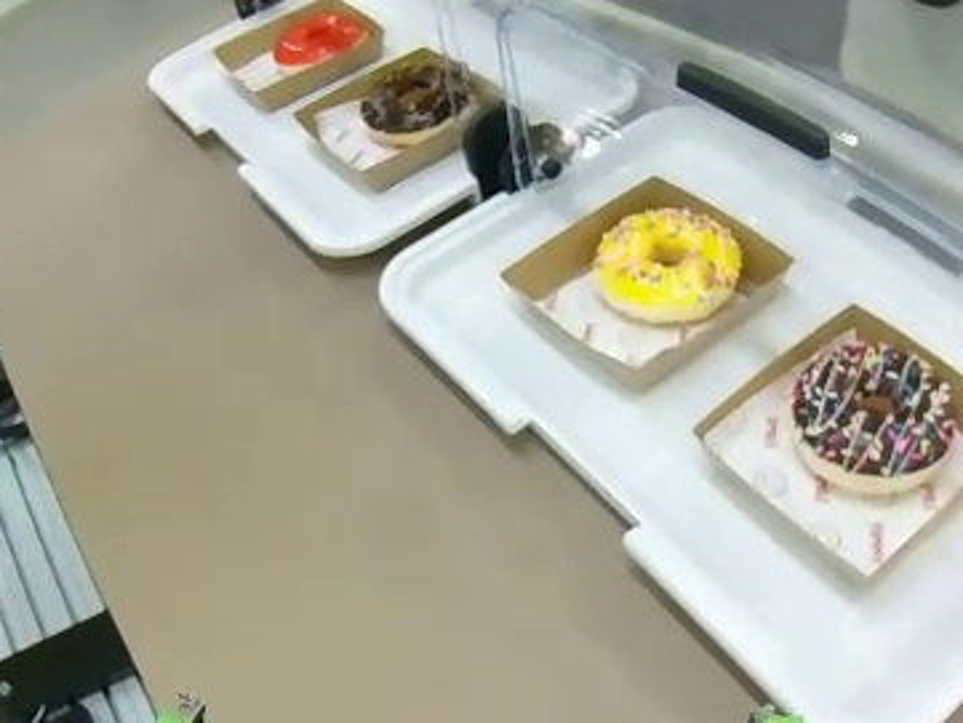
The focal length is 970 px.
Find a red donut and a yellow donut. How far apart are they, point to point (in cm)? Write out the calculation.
Red donut: at (318, 36), depth ≈ 87.8 cm
Yellow donut: at (670, 262), depth ≈ 61.2 cm
Offset in the image plane ≈ 39.2 cm
Depth offset = 87.8 - 61.2 = 26.6 cm
Straight-line distance = √(offset in the image plane² + depth offset²) = √(39.2² + 26.6²) = 47.4 cm
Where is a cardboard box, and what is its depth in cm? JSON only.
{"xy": [550, 276], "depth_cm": 63.3}
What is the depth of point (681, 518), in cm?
51.2
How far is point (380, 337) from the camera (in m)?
0.66
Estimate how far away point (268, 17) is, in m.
0.94
